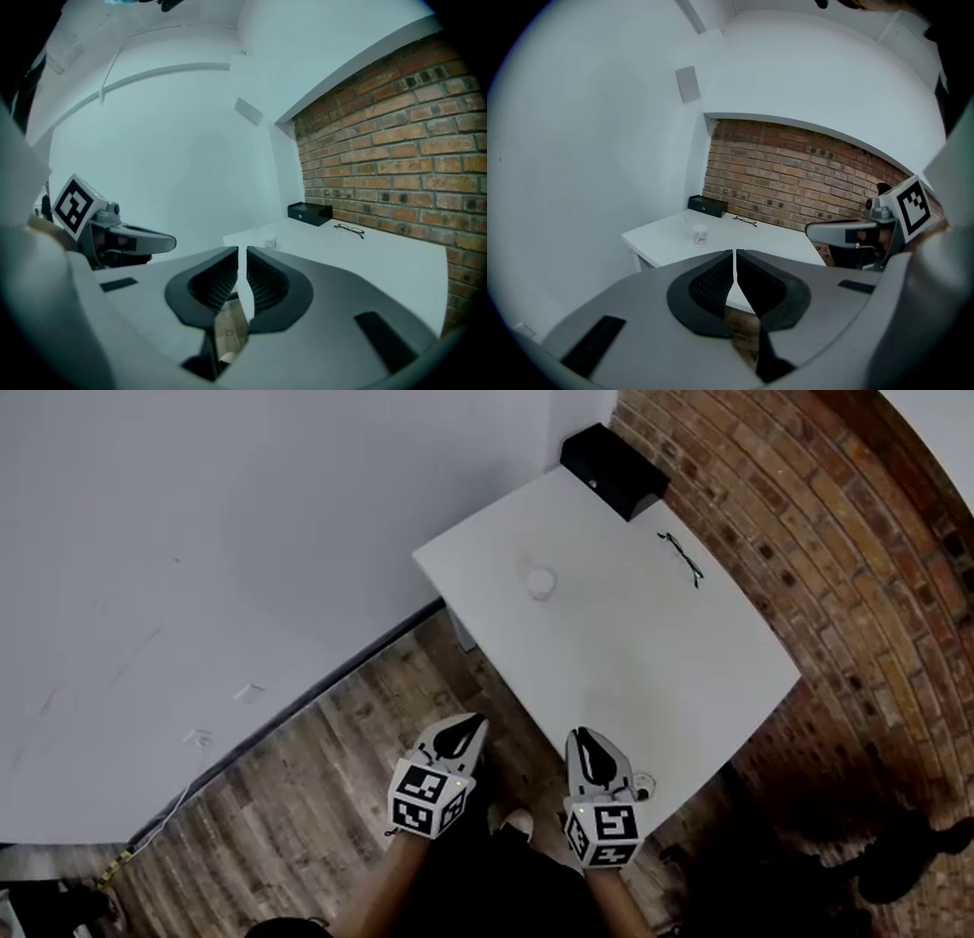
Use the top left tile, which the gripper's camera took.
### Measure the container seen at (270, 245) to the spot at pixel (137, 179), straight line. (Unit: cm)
Roughly 92.0 cm

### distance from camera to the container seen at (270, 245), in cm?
Roughly 39.5 cm

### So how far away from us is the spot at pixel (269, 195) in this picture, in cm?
Roughly 86.3 cm

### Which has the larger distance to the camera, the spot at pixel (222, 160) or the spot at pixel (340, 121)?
The spot at pixel (222, 160)

